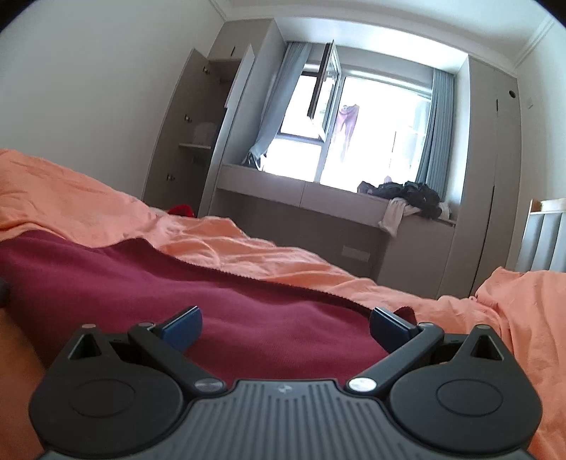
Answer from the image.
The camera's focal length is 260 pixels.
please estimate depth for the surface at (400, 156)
About 248 centimetres.
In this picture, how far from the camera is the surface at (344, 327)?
The surface at (344, 327) sits about 25 centimetres away.
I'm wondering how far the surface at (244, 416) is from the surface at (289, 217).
I get 237 centimetres.
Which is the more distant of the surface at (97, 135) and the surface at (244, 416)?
My answer is the surface at (97, 135).
